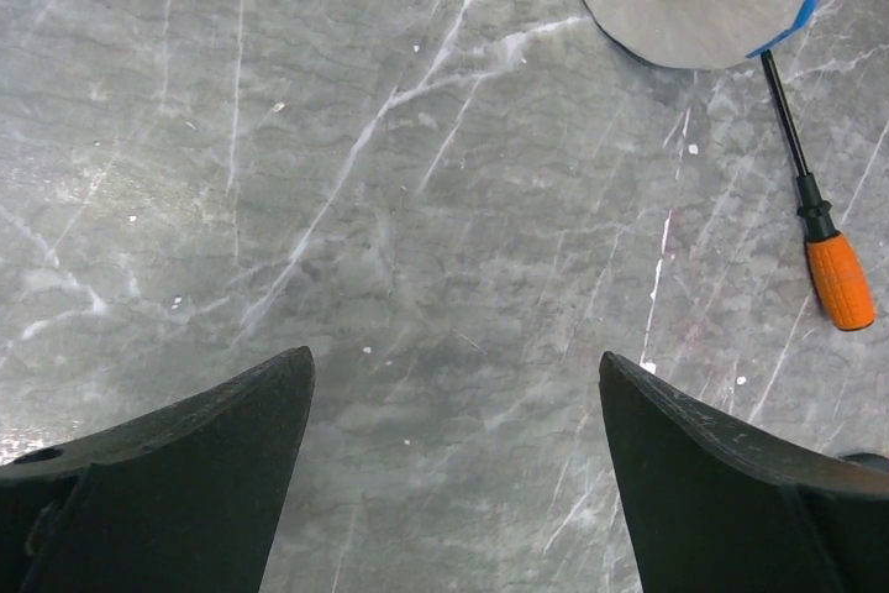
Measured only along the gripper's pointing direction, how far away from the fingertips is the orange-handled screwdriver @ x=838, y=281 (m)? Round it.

0.14 meters.

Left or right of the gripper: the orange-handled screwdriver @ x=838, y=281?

Right.

